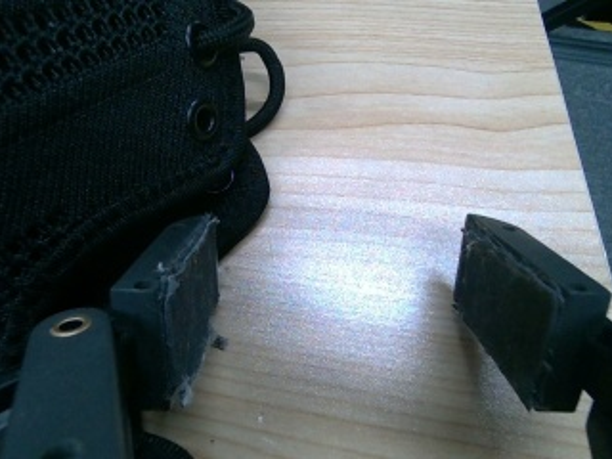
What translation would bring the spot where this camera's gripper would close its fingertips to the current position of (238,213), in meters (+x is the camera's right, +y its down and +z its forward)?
(-0.027, -0.013, 0.003)

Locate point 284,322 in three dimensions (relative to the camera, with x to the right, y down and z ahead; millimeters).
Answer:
(-6, 24, 106)

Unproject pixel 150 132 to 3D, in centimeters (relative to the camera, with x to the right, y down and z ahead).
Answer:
(-3.4, -2.1, 9.0)

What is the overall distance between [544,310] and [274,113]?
9.7cm

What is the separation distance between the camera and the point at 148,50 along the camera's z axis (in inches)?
3.41

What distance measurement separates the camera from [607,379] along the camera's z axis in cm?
6.4

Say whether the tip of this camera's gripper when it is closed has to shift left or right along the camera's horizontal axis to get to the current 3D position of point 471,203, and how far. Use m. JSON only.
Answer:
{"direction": "right", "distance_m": 0.041}

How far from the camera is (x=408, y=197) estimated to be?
4.85 inches

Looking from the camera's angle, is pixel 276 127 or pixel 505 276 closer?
pixel 505 276

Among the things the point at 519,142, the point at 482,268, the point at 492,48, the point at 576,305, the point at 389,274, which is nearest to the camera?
the point at 576,305

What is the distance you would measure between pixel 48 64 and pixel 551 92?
0.493 ft

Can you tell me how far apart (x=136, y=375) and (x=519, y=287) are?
6.6 cm

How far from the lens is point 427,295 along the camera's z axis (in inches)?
4.31

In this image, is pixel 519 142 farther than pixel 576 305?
Yes

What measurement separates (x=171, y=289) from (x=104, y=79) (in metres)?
0.046

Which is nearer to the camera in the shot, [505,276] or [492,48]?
[505,276]

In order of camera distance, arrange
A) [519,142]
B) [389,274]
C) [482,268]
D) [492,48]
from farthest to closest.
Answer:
[492,48], [519,142], [389,274], [482,268]

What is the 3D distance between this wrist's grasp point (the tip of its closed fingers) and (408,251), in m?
0.021

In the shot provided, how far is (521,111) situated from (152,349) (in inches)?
5.34

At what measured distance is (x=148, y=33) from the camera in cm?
8.7

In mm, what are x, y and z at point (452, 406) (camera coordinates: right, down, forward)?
(34, 42, 97)

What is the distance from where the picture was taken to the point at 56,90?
0.073 m

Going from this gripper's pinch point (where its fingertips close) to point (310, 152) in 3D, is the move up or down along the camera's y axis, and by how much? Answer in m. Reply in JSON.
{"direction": "up", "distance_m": 0.033}

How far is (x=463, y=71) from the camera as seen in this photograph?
148 millimetres

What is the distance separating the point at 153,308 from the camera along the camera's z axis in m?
0.062

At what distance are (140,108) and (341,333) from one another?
0.070 metres

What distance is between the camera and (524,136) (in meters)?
0.134
